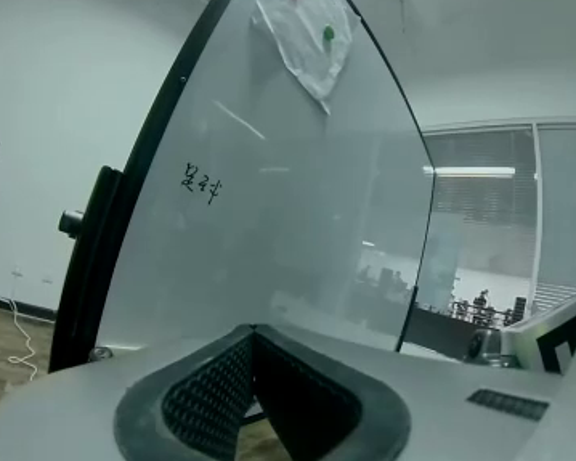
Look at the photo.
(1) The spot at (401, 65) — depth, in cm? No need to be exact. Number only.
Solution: 196
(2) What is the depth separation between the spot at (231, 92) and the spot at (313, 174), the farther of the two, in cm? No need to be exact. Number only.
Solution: 13
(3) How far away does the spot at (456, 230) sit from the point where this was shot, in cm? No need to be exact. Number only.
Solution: 154
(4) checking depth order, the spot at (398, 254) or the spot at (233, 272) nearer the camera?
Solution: spot at (233, 272)
